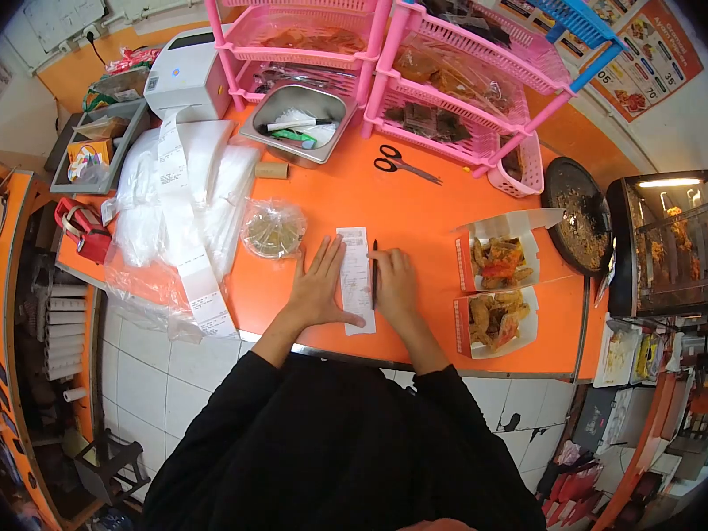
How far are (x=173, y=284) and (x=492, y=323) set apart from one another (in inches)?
23.24

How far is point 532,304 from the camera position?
1.599 ft

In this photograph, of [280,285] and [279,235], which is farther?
[280,285]

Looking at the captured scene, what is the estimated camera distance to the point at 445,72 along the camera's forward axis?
374 millimetres

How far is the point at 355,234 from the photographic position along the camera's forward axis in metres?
0.504

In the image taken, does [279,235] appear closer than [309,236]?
Yes

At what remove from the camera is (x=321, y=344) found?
0.465 m

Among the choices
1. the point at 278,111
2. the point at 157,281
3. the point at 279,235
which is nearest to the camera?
the point at 279,235

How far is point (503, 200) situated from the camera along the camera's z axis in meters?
0.569

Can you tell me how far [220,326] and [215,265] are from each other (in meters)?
0.107

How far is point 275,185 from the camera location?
0.496m

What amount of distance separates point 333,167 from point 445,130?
0.921 ft

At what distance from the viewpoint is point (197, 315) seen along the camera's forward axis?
393 millimetres

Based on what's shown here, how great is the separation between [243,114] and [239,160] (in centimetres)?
14.2

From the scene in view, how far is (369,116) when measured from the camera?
1.552ft

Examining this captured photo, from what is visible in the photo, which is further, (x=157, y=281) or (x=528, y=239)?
(x=528, y=239)

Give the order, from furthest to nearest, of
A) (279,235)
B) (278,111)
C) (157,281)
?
(278,111)
(157,281)
(279,235)

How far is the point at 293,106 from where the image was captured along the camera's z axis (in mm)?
488

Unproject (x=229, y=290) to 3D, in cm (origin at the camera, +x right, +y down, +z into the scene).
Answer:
(-22.4, 4.5, 45.5)

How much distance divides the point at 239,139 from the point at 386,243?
369 mm

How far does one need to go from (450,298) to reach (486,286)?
0.090m

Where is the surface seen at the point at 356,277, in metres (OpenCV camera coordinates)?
(0.005, 0.022, 0.491)

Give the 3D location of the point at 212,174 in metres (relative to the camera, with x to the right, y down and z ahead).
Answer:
(-0.262, -0.169, 0.437)
